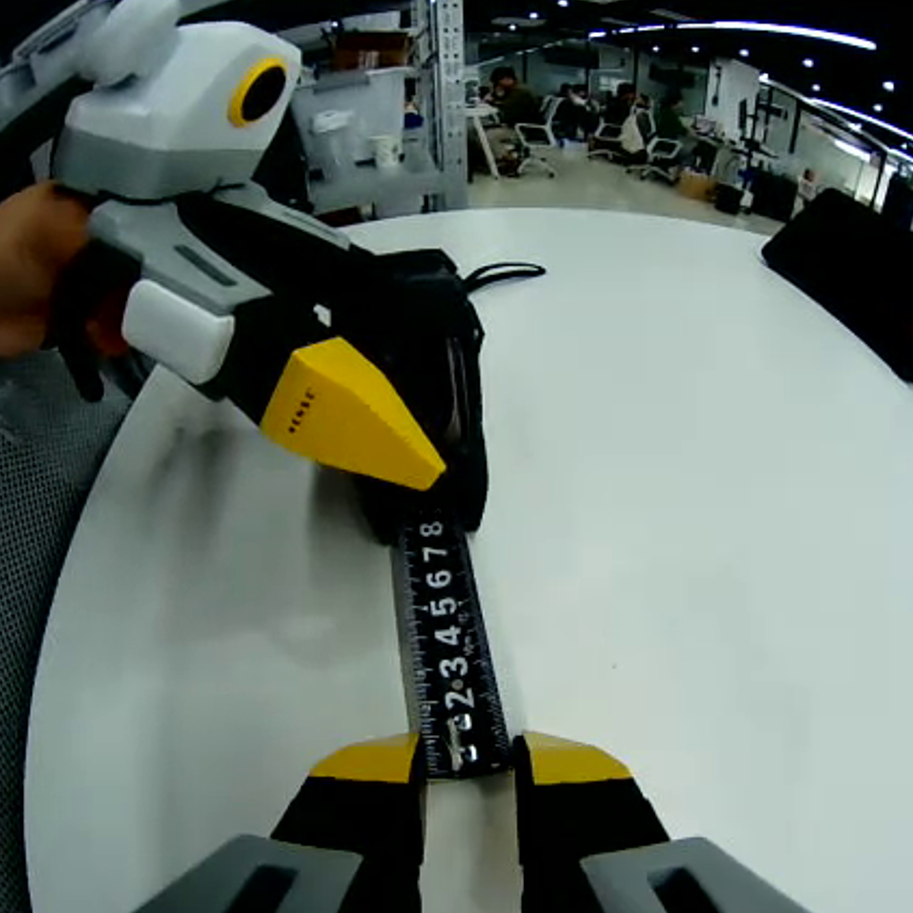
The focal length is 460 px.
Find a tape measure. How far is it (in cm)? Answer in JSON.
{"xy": [446, 658], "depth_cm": 12.4}
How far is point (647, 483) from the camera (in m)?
0.181
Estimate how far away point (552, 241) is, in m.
0.356
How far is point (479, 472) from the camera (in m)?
0.152
